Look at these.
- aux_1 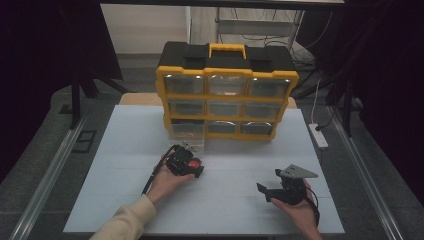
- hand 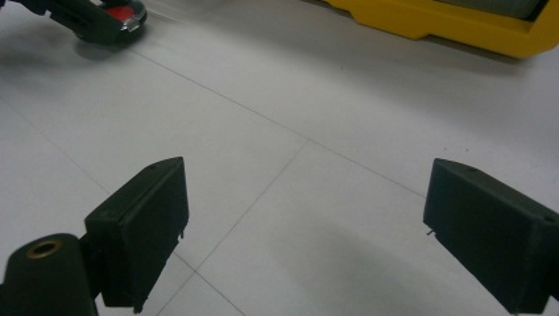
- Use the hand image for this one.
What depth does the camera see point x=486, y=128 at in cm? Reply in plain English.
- Its depth is about 16.6 centimetres.
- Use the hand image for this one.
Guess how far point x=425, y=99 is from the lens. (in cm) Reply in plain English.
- 18.3 centimetres from the camera.
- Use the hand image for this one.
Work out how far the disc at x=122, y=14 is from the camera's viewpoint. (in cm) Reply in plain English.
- Approximately 24.2 centimetres.
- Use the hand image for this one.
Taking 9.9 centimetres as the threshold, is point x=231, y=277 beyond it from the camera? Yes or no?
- Yes
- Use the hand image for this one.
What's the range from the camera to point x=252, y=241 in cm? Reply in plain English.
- Roughly 13.7 centimetres from the viewpoint.
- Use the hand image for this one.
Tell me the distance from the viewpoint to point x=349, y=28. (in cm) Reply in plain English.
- Point x=349, y=28 sits about 23.5 centimetres away.
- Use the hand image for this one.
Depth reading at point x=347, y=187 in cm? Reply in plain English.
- 15.0 centimetres, roughly.
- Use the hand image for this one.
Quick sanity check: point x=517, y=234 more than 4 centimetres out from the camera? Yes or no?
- Yes
